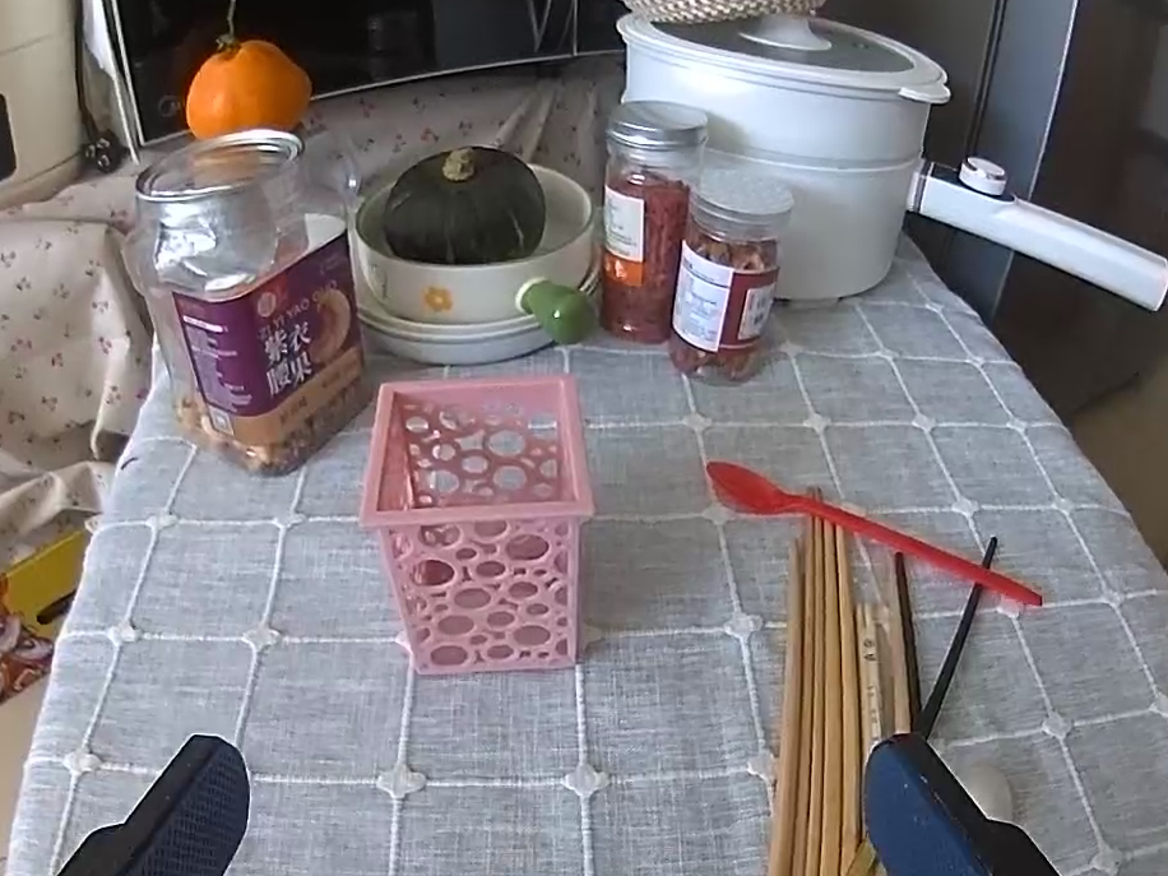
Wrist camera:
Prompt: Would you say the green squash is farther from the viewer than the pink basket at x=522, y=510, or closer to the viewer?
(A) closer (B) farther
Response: B

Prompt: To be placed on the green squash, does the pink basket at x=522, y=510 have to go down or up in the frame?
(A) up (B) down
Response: A

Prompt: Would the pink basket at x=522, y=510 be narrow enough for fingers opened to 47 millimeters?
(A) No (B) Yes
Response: A

